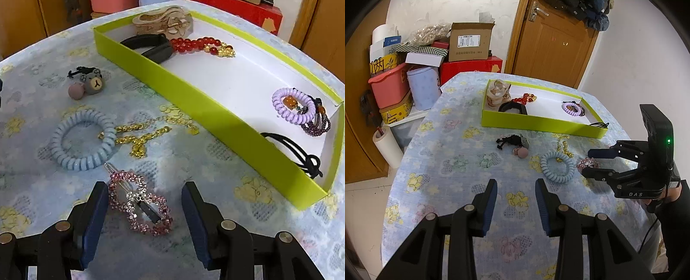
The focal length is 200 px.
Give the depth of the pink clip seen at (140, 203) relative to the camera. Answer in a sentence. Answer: The pink clip seen at (140, 203) sits about 4.6 in away.
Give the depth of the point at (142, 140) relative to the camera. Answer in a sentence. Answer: The point at (142, 140) sits about 5.9 in away.
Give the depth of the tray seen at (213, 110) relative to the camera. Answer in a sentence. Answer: The tray seen at (213, 110) sits about 5.6 in away.
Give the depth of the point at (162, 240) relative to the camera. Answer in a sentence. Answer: The point at (162, 240) sits about 4.3 in away.
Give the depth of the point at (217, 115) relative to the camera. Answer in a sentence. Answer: The point at (217, 115) sits about 5.6 in away.
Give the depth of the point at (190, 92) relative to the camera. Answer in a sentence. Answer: The point at (190, 92) sits about 5.8 in away.
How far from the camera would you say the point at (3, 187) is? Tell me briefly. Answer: Around 4.3 in.
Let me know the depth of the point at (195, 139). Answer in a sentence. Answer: It's 6.1 in away.
